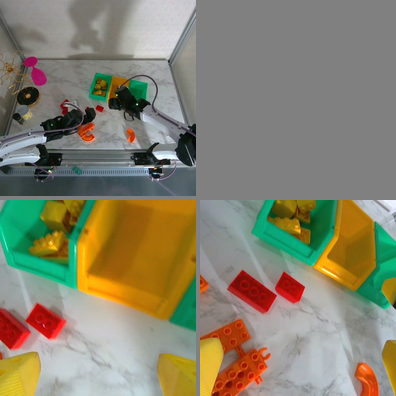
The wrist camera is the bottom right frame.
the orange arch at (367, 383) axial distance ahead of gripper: 5 inches
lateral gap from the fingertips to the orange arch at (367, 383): Right 5 inches
